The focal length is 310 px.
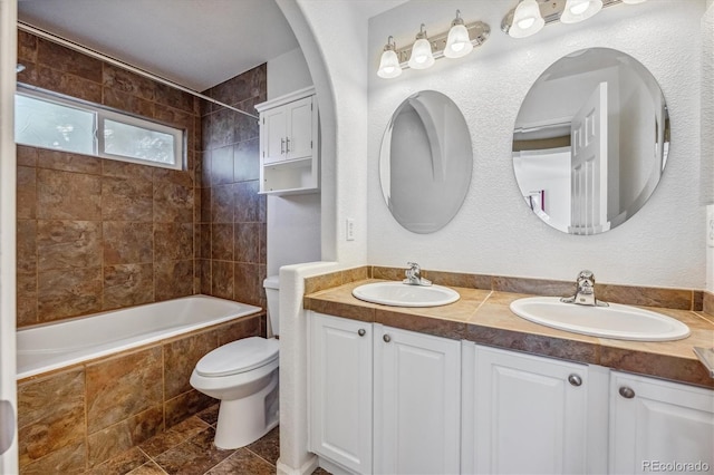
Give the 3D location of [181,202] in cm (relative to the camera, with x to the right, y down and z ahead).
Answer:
(-165, -33, 289)

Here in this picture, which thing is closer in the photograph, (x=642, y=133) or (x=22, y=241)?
(x=642, y=133)

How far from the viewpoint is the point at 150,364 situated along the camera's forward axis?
69.5 inches

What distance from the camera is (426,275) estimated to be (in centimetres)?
171

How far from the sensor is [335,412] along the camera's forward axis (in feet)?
4.50

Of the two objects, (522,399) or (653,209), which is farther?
(653,209)

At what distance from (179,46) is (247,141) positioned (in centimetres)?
79

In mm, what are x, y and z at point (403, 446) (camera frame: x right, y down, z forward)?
(182, 822, 1214)

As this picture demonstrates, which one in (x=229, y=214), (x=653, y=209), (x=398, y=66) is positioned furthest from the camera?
(x=229, y=214)

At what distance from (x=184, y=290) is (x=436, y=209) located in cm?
249

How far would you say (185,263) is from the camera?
2.93 meters

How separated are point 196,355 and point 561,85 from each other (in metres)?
2.50

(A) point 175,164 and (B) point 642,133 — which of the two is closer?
(B) point 642,133

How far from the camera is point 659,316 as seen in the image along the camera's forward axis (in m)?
1.08

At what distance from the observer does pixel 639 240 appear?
1.26 meters

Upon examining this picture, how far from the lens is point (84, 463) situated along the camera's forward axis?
150cm

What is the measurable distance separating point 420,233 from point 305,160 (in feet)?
3.00

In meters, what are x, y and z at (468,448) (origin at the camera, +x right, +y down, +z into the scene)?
(0.39, 0.74, 1.08)

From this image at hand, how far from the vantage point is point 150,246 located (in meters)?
2.68

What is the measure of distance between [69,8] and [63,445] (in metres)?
2.43

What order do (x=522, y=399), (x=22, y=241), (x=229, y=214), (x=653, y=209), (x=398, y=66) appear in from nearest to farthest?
(x=522, y=399) → (x=653, y=209) → (x=398, y=66) → (x=22, y=241) → (x=229, y=214)

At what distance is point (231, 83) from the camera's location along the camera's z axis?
2.77m

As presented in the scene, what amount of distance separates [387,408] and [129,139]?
287 centimetres
